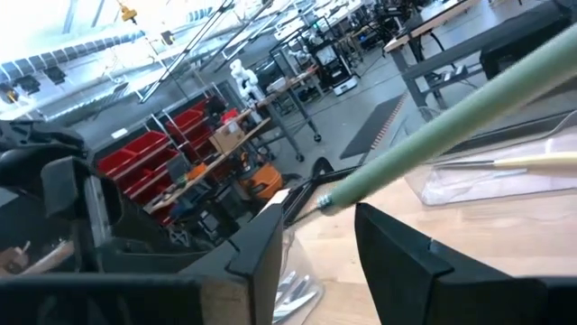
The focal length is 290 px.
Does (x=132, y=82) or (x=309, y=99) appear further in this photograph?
(x=309, y=99)

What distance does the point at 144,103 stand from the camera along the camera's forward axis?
4363 millimetres

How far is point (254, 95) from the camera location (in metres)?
3.531

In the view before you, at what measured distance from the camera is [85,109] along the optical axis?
12.753 ft

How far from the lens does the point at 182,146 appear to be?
4176 mm

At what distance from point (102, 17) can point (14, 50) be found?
3.294ft

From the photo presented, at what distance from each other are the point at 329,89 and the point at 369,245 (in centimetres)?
525.7

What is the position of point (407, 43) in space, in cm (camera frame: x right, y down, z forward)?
(110.1, -113.0, 273.7)

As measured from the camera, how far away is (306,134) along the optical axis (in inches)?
179.06

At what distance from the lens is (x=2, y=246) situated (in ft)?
7.784

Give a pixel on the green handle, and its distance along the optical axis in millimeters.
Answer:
[433, 126], 89 millimeters

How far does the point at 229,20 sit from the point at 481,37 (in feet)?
12.238

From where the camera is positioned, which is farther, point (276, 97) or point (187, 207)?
point (276, 97)

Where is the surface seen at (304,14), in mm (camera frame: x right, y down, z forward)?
(240, -2494, 4877)

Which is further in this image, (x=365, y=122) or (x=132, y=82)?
(x=132, y=82)

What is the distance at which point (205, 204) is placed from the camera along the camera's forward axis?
2.854m

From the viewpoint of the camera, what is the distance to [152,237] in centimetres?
49.7

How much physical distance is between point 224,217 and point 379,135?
1797 mm
